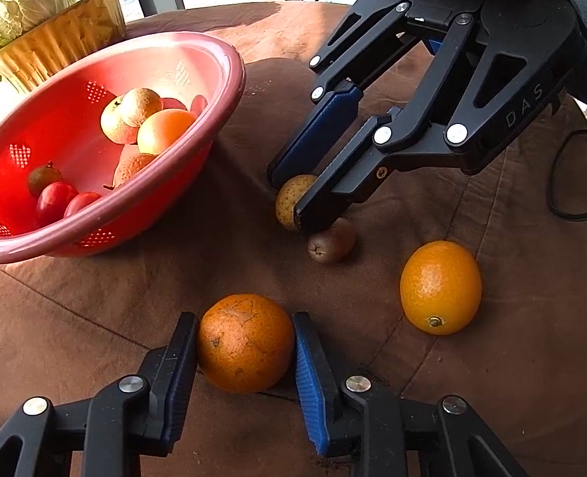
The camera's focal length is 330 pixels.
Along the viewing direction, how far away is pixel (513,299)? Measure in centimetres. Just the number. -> 13.0
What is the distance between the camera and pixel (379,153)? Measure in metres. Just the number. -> 0.113
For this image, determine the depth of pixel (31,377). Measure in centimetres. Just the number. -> 11.2
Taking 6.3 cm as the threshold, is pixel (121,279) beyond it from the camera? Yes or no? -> yes
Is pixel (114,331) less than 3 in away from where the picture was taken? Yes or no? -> no
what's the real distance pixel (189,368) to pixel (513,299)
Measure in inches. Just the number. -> 5.7
